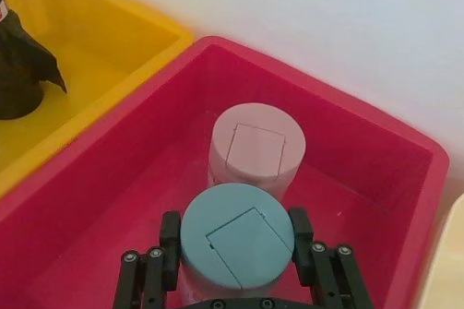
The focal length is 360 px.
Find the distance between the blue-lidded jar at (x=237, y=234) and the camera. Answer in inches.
6.4 in
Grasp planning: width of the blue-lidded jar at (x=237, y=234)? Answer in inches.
2.0 in
